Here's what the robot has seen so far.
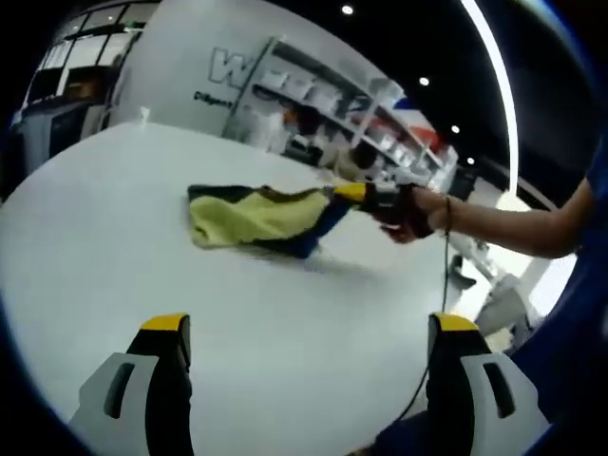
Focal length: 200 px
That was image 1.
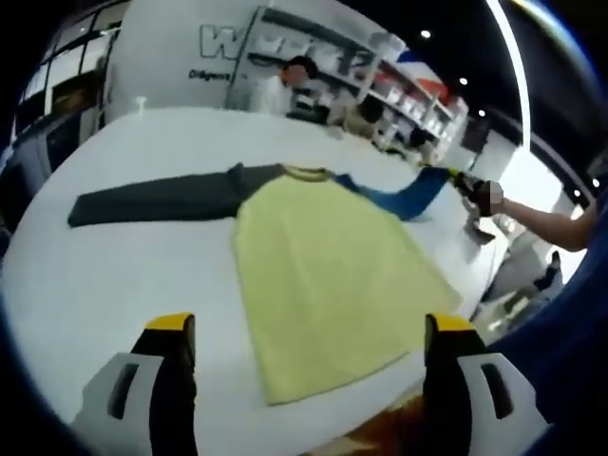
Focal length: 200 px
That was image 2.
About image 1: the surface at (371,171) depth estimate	124.9 inches
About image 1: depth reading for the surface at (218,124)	87.1 inches
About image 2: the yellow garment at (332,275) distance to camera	10.5 inches
